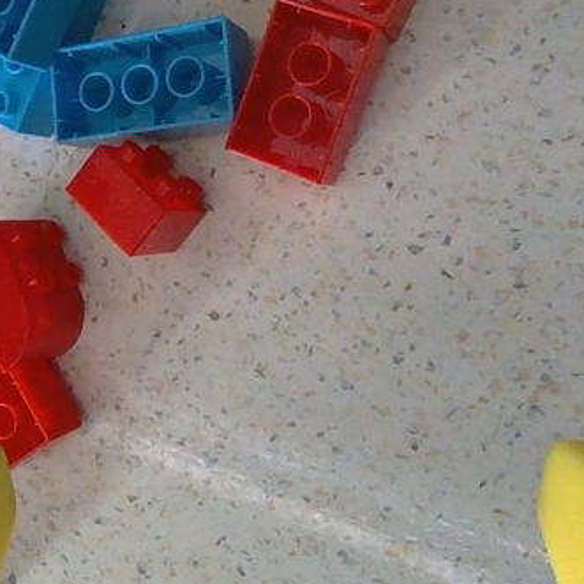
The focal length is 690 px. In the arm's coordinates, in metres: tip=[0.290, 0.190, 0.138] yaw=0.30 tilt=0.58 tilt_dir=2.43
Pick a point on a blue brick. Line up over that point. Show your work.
Blue brick: at (164, 82)
Spot straight below the gripper: (408, 341)
Error right in the image ≈ -0.072 m
Error up in the image ≈ 0.082 m
Image right, in the arm's axes = (cos(yaw), sin(yaw)) = (cos(0.30), sin(0.30)) = (0.955, 0.296)
Image up, in the arm's axes = (-sin(yaw), cos(yaw)) = (-0.296, 0.955)
Move = error right × image right + error up × image up = -0.072 × (0.955, 0.296) + 0.082 × (-0.296, 0.955) = (-0.093, 0.057) m
Target = tip + move = (0.290, 0.190) + (-0.093, 0.057) = (0.197, 0.247) m
Distance to move = √((-0.093)² + 0.057²) = 0.109 m
Lined up before the move (within 0.02 m)? 0.109 ≥ 0.02, so no
